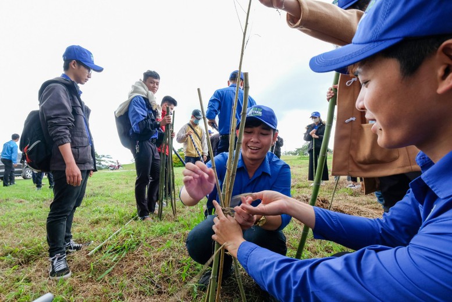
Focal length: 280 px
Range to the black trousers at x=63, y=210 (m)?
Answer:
~1.838m
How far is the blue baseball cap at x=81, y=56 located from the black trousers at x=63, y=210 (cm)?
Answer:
~106.3cm
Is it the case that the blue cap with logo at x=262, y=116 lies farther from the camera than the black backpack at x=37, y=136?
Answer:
no
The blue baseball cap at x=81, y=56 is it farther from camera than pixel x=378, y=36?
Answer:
yes
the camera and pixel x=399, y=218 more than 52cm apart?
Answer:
yes
